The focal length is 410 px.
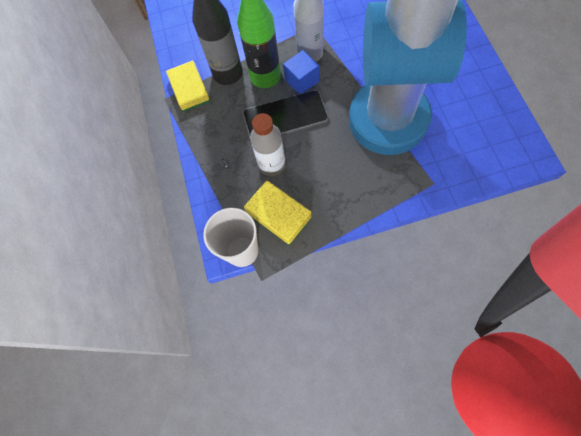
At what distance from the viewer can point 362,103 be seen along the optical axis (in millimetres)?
726

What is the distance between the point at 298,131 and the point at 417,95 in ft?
0.730

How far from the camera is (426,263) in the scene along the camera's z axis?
5.244 feet

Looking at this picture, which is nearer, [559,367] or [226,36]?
[559,367]

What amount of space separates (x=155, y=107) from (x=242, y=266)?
1487 mm

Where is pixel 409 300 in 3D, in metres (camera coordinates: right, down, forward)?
(0.449, 0.310, 1.556)

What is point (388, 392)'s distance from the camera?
1.457 meters

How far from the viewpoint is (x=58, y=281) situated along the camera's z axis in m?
0.810

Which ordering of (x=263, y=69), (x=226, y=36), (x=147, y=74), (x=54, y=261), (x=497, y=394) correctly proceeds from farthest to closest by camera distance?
1. (x=147, y=74)
2. (x=54, y=261)
3. (x=263, y=69)
4. (x=226, y=36)
5. (x=497, y=394)

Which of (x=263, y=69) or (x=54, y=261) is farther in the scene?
(x=54, y=261)

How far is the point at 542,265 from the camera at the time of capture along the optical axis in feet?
0.626

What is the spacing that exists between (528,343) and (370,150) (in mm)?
512

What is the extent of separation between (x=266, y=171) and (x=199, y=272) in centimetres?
102.9

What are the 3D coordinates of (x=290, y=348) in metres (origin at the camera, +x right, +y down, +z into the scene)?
(-0.001, 0.481, 1.527)

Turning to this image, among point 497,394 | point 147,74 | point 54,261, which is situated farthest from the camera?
point 147,74

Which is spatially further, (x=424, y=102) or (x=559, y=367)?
(x=424, y=102)

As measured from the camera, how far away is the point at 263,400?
1.474m

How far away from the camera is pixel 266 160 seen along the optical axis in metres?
0.674

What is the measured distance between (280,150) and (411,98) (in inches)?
8.45

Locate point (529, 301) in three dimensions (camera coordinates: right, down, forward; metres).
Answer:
(0.131, 0.046, 0.227)

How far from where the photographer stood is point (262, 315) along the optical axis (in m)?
1.573

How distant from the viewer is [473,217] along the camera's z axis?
164.7 centimetres

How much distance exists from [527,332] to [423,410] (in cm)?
47.5
